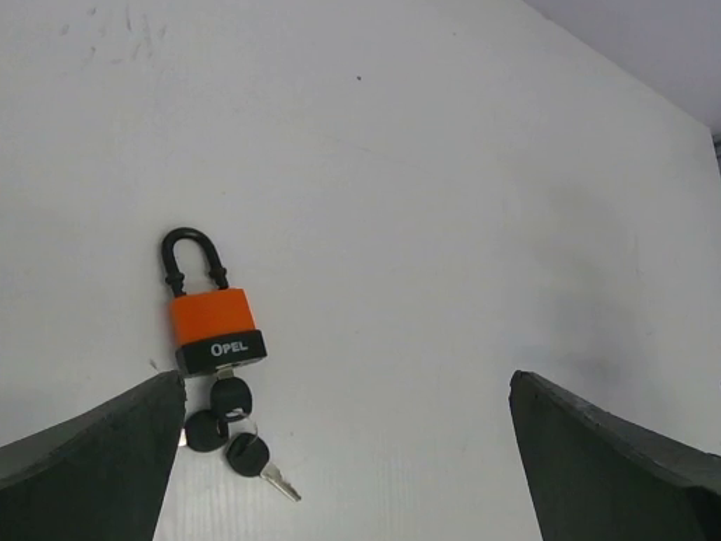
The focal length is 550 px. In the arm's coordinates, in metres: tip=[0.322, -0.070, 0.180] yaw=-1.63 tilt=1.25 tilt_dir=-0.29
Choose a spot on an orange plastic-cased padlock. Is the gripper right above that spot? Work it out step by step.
Orange plastic-cased padlock: pixel (213, 324)
Where the gripper would land: (160, 431)
Error right in the image ≈ 0.017 m
Error up in the image ≈ 0.054 m
Image right, in the arm's axes = (cos(yaw), sin(yaw)) = (cos(-1.63), sin(-1.63)) = (-0.059, -0.998)
Image up, in the arm's axes = (-sin(yaw), cos(yaw)) = (0.998, -0.059)
Move = error right · image right + error up · image up = 0.017 · (-0.059, -0.998) + 0.054 · (0.998, -0.059) = (0.053, -0.020) m
New position = tip + move = (0.322, -0.070) + (0.053, -0.020) = (0.375, -0.090) m
Distance to move = √(0.053² + (-0.020)²) = 0.057 m
Lined up (within 0.02 m)? 0.057 ≥ 0.02, so no
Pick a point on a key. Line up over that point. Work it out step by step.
Key: pixel (247, 454)
Where the gripper would land: (160, 431)
Error right in the image ≈ 0.047 m
Error up in the image ≈ -0.011 m
Image right, in the arm's axes = (cos(yaw), sin(yaw)) = (cos(-1.63), sin(-1.63)) = (-0.059, -0.998)
Image up, in the arm's axes = (-sin(yaw), cos(yaw)) = (0.998, -0.059)
Move = error right · image right + error up · image up = 0.047 · (-0.059, -0.998) + (-0.011) · (0.998, -0.059) = (-0.014, -0.046) m
New position = tip + move = (0.322, -0.070) + (-0.014, -0.046) = (0.308, -0.116) m
Distance to move = √((-0.014)² + (-0.046)²) = 0.048 m
Already lined up (within 0.02 m)? 0.048 ≥ 0.02, so no
